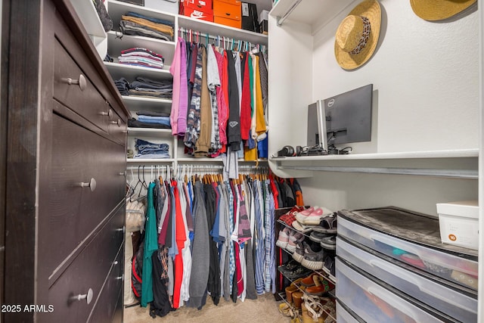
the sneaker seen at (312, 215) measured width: 0.1 m
